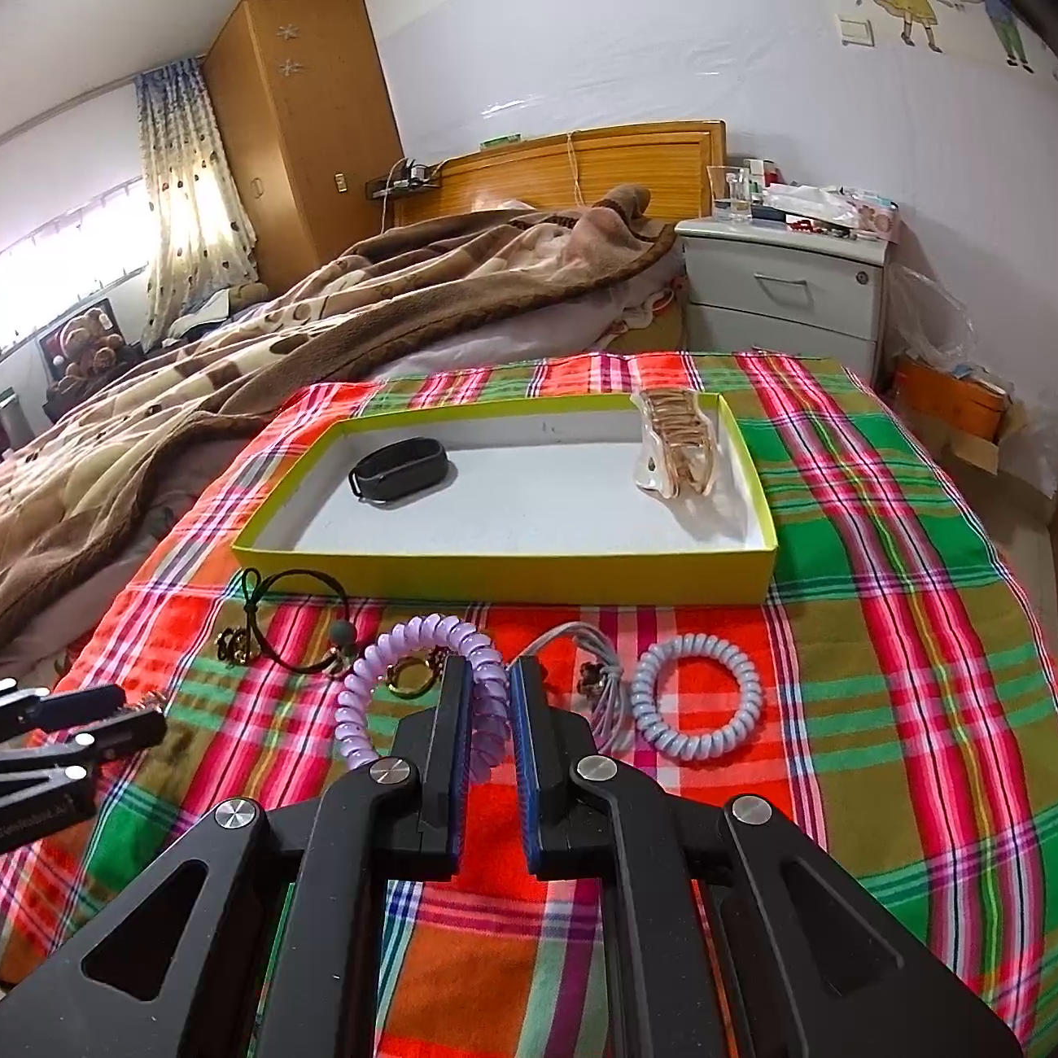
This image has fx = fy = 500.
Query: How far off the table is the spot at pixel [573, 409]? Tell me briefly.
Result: It's 2.0 cm up.
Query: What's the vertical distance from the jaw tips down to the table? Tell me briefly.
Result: I'd estimate 6.1 cm.
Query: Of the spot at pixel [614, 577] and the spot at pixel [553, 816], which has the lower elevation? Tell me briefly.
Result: It's the spot at pixel [614, 577].
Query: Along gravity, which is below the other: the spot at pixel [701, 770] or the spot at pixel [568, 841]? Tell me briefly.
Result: It's the spot at pixel [701, 770].
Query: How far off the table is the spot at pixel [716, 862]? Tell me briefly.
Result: It's 9.0 cm up.
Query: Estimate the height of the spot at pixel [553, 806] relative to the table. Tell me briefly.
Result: Its height is 9.3 cm.
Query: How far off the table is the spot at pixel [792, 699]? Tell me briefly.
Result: Its height is 0.0 cm.
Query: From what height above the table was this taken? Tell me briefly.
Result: The camera is at 17.2 cm.
